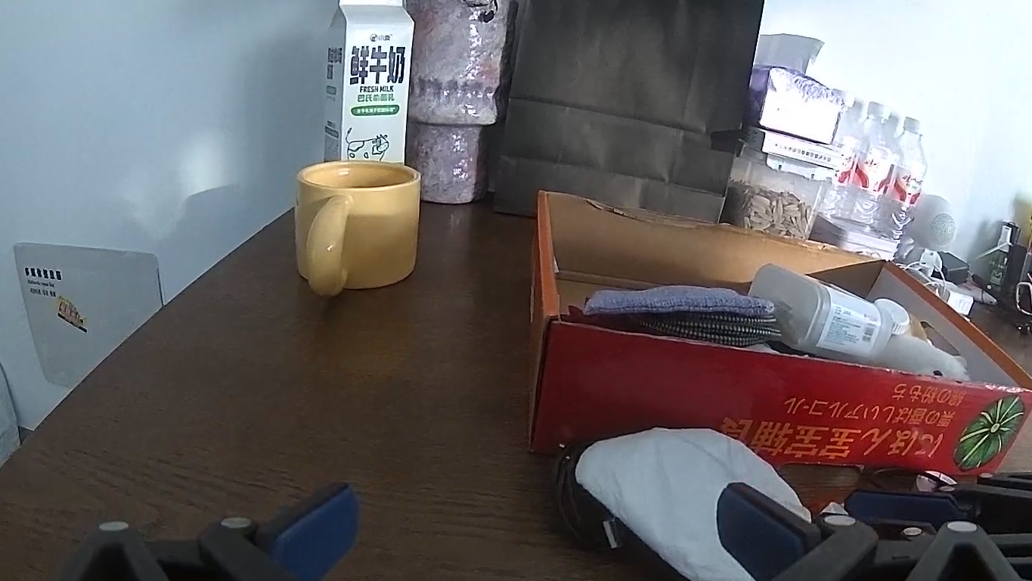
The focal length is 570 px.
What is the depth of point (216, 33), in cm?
60.4
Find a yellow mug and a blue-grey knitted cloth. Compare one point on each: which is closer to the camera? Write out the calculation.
Yellow mug: pixel (354, 211), depth ≈ 36.1 cm
Blue-grey knitted cloth: pixel (665, 299), depth ≈ 28.5 cm
Comparison: 28.5 < 36.1
Closer: blue-grey knitted cloth
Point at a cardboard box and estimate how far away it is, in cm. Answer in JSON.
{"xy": [602, 381], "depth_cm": 24.4}
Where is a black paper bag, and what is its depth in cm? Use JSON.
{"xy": [636, 47], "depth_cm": 53.4}
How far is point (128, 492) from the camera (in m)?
0.197
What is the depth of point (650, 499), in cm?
21.2
